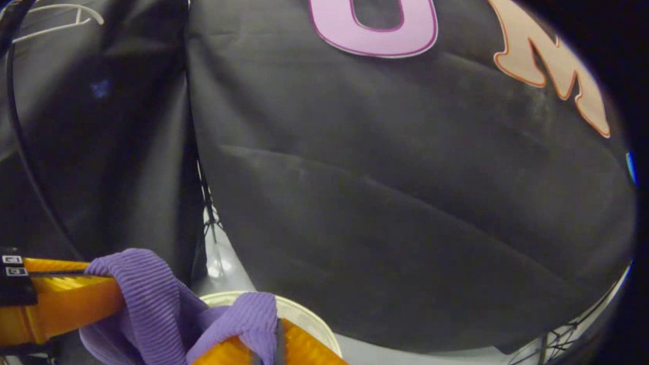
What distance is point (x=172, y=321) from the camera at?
0.102 meters

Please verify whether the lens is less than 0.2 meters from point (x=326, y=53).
no

